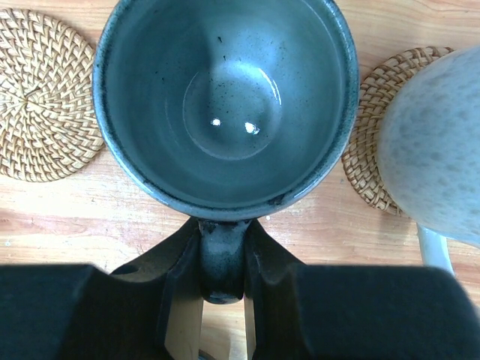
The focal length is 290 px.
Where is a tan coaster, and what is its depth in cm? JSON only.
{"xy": [50, 136], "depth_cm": 17.2}
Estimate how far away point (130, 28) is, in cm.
10.0
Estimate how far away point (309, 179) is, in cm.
10.1
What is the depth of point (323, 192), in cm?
19.1
